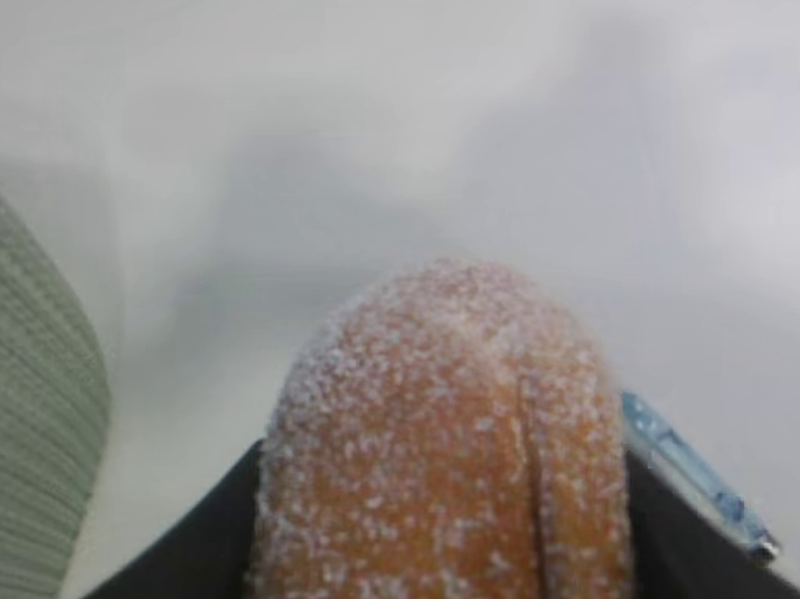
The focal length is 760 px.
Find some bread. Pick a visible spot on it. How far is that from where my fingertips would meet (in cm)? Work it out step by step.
Where the fingertips would meet: pixel (439, 495), depth ≈ 12.0 cm
Bread: pixel (443, 548), depth ≈ 8.0 cm
Ahead = object depth − fingertip depth = 8.0 − 12.0 = -4.0 cm
Right of the fingertips ≈ 0.0 cm
Down from the fingertips ≈ -0.5 cm
Distance = √(ahead² + right² + down²) = √((-4.0)² + 0.0² + (-0.5)²) = 4.0 cm
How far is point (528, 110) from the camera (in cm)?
24.0
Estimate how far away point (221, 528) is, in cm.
9.0
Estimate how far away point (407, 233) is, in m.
0.225
